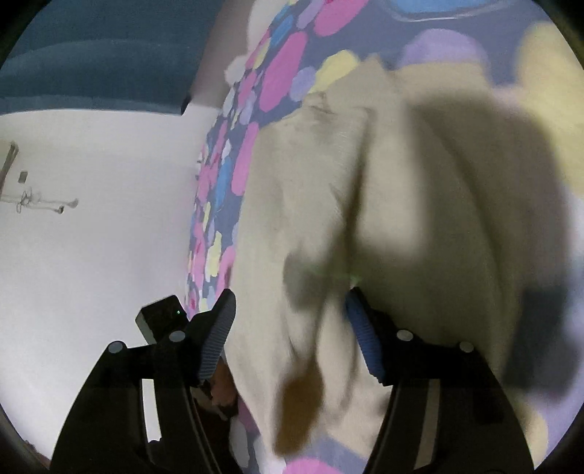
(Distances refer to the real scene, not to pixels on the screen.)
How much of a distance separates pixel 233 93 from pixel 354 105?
2.045 feet

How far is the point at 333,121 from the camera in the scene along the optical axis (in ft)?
0.47

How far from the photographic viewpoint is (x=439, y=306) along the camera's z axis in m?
0.08

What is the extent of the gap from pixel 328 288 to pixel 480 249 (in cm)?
8.8

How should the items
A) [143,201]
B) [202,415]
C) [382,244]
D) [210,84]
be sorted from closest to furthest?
[382,244] → [202,415] → [210,84] → [143,201]

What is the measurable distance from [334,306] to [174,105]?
2.386 ft

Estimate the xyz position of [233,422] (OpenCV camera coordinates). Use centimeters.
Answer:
(-9.3, 29.5, 26.2)

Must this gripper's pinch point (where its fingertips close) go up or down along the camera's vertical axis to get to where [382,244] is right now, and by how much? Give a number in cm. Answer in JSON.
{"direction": "up", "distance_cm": 3.3}

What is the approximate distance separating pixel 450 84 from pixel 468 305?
4.03 inches

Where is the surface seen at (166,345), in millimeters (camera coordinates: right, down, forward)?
(-46, 40, 67)

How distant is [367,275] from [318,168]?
0.08 meters

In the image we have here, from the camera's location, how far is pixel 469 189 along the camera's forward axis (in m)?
0.08

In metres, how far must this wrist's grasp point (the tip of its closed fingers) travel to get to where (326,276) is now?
0.02

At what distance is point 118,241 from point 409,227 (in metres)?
1.35

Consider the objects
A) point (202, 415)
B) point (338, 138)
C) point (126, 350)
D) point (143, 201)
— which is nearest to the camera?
point (126, 350)

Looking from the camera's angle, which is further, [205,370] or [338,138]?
[338,138]

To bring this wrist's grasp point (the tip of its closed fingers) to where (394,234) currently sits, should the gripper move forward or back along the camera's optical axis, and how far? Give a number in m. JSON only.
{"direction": "back", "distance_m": 0.023}

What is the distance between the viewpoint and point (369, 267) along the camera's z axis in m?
0.12

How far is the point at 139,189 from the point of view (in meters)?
1.07

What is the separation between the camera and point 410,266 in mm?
98

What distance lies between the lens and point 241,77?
0.52m

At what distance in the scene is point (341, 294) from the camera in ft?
0.41

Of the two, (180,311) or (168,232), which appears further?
(168,232)

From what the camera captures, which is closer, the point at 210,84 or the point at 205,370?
the point at 205,370

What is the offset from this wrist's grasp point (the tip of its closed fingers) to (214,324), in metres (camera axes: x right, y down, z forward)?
(-0.034, 0.000, -0.042)

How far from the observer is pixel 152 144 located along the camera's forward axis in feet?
3.10

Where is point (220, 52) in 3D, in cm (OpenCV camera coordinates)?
(-21.4, -55.9, 48.3)
